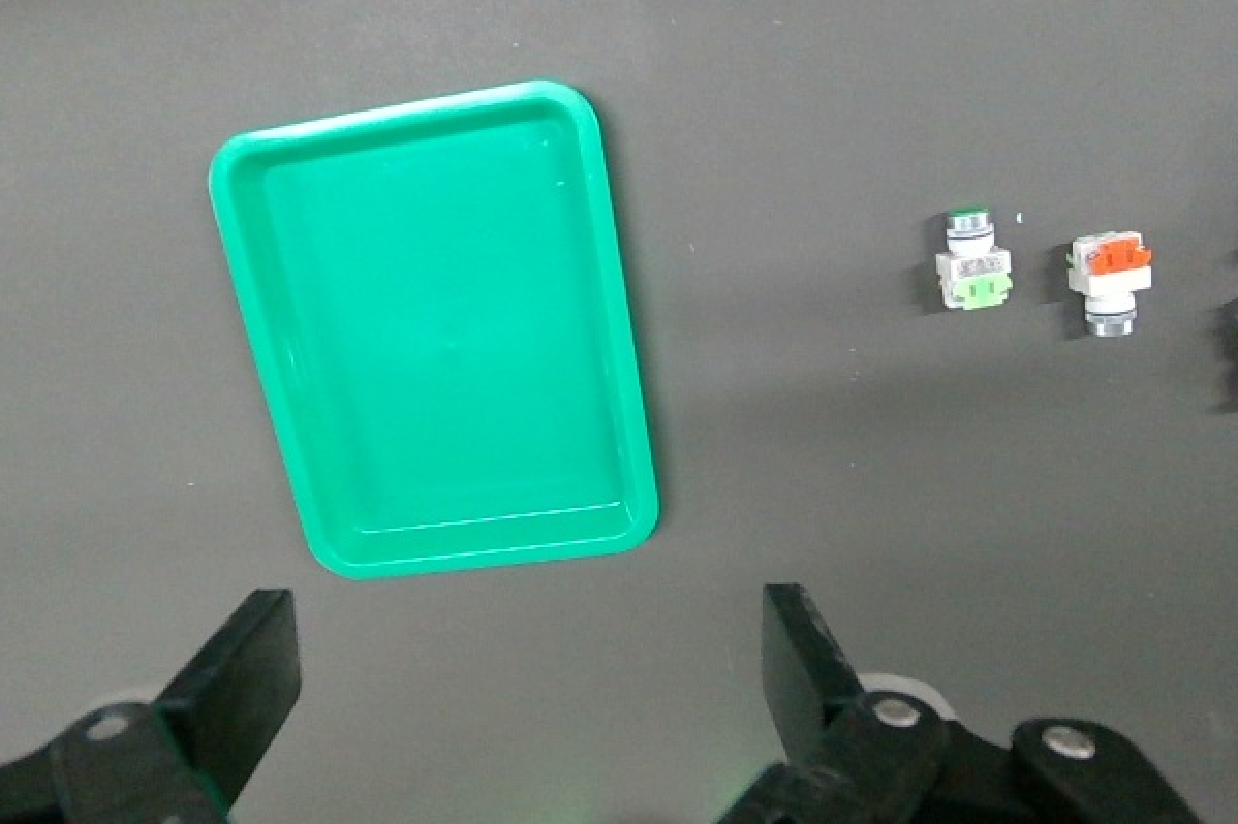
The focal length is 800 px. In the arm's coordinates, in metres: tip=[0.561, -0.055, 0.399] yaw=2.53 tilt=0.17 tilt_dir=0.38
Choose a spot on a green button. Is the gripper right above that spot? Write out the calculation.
Green button: pixel (976, 265)
Going straight down, the gripper lands at: (620, 300)
Gap right in the image ≈ 0.225 m
Gap up in the image ≈ 0.022 m
Image right, in the arm's axes = (cos(yaw), sin(yaw)) = (cos(2.53), sin(2.53)) = (-0.819, 0.574)
Image up, in the arm's axes = (-sin(yaw), cos(yaw)) = (-0.574, -0.819)
Move = gap right × image right + gap up × image up = 0.225 × (-0.819, 0.574) + 0.022 × (-0.574, -0.819) = (-0.197, 0.111) m
New position = tip + move = (0.561, -0.055) + (-0.197, 0.111) = (0.364, 0.056) m
Distance to move = √((-0.197)² + 0.111²) = 0.226 m
Lined up (within 0.02 m)? 0.226 ≥ 0.02, so no
